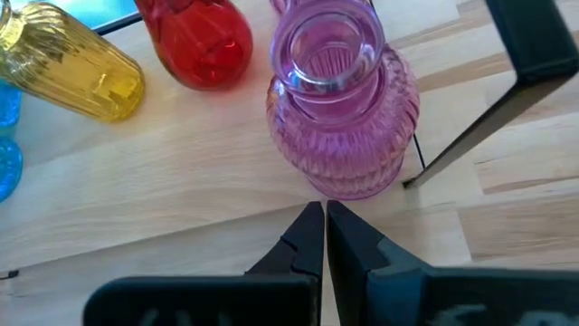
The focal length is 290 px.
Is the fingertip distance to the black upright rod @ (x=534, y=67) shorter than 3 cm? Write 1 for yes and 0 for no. 0
